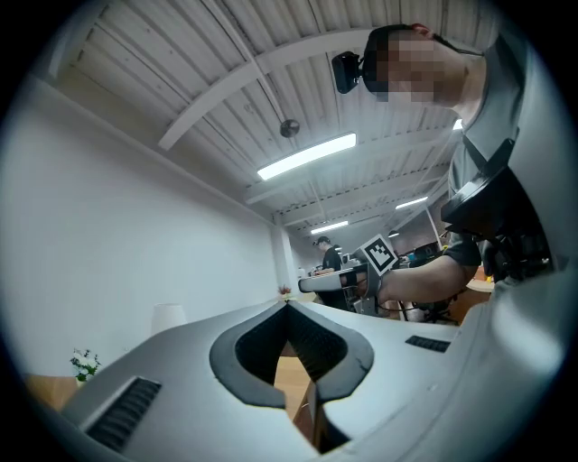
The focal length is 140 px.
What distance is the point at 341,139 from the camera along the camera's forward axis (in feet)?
3.662

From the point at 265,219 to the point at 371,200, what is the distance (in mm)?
3191

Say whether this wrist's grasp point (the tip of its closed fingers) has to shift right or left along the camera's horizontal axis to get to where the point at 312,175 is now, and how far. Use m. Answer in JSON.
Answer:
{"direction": "right", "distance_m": 0.390}

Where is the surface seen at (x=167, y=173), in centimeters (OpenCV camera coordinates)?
(-134.7, -62.1, 118.3)

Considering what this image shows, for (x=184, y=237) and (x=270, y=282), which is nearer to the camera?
(x=184, y=237)

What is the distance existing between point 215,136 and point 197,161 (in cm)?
40.6

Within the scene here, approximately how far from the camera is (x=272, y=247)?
125.74 inches

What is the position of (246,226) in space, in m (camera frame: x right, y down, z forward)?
(-0.749, -0.046, 2.435)

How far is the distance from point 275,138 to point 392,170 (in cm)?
272.5

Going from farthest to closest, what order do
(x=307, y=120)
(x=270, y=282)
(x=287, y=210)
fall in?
(x=287, y=210), (x=270, y=282), (x=307, y=120)

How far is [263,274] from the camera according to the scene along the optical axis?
251.3 centimetres

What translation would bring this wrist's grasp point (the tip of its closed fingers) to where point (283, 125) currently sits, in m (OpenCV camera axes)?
(-0.040, -0.924, 0.882)

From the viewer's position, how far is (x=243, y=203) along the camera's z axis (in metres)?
2.328

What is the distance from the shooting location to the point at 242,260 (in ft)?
6.880

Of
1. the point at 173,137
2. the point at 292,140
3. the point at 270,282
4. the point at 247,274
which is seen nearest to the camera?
the point at 173,137

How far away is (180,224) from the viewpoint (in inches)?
49.56

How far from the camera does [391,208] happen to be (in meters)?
3.903

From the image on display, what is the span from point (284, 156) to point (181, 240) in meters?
1.389

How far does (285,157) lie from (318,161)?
95.0 centimetres

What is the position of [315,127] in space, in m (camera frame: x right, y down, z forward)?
(0.370, -1.308, 1.507)

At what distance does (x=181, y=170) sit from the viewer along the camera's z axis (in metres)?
1.280

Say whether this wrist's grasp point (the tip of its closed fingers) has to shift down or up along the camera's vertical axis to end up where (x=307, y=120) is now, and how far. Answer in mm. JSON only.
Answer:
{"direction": "up", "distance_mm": 1376}

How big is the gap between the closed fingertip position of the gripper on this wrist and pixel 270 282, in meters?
2.792

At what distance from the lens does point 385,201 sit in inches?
154.33

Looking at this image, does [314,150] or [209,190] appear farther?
[209,190]

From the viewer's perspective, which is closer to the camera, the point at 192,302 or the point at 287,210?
the point at 192,302

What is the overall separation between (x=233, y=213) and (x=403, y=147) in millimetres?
2951
